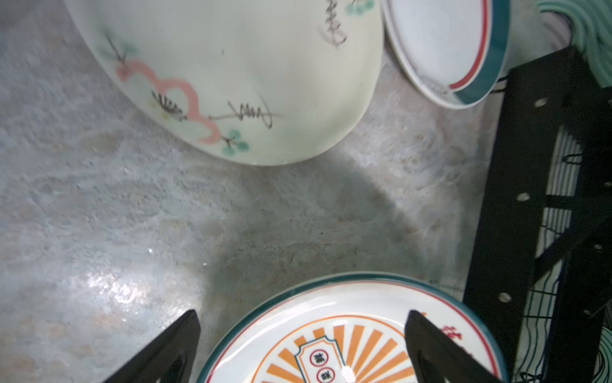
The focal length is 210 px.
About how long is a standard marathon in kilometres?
A standard marathon is about 42.2 kilometres long.
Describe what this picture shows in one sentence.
Decorated dishes lie on a mottled grey surface beside a black frame, with two dark gripper fingers at the bottom edge.
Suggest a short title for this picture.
Decorated Dishes Below a Gripper
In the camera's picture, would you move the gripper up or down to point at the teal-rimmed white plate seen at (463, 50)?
Up.
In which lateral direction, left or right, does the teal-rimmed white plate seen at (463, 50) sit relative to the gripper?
Easy: right.
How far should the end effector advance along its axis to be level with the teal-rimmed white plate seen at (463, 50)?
Roughly 22cm.
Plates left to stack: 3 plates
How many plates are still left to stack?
There are 3 plates left to stack.
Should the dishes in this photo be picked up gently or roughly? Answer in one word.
Gently
